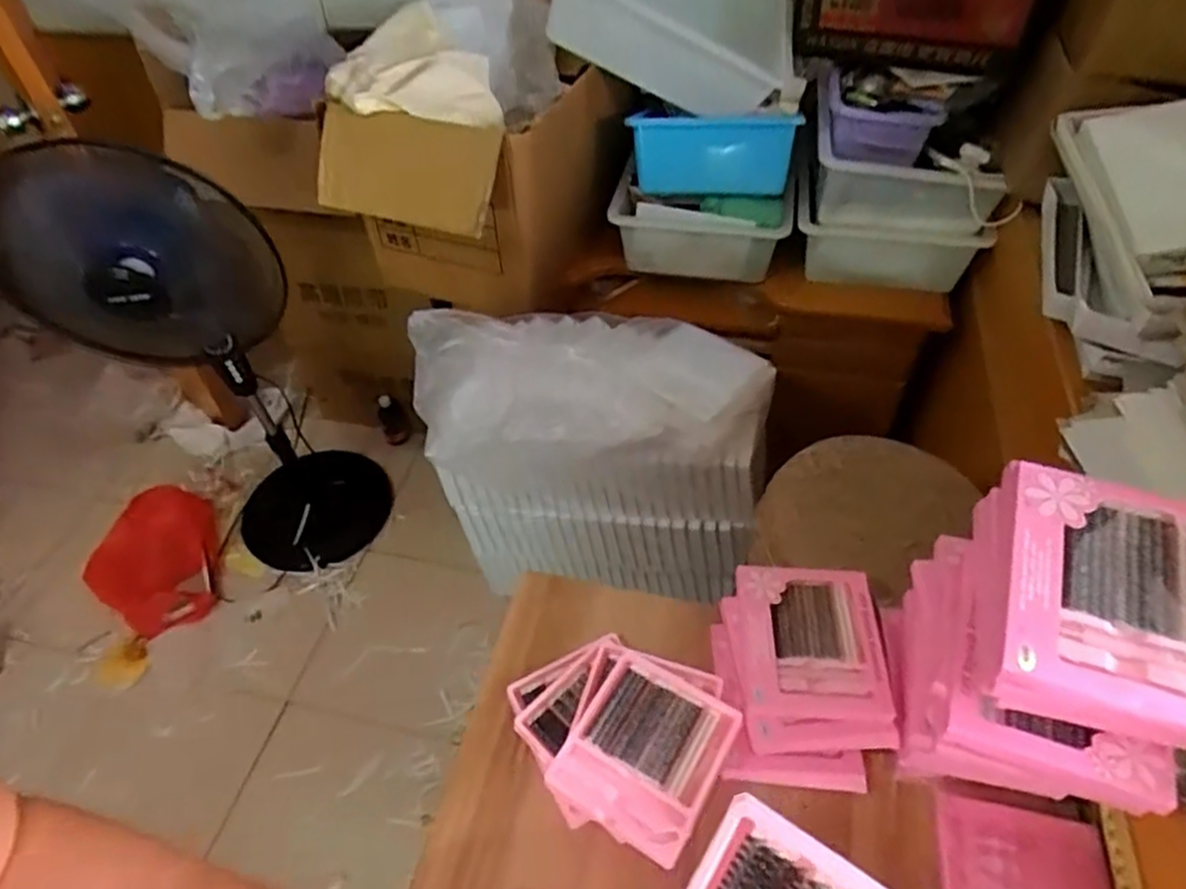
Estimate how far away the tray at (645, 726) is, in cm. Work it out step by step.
Edges: (683, 678), (594, 822)
Physical size ≈ 16.5 cm
Size in pixels = √((683 - 594)² + (822 - 678)²) = 169 px
Focal length ≈ 720 px
Depth = focal length × physical size / size in pixels = 720 × 16.5 / 169 = 70.3 cm
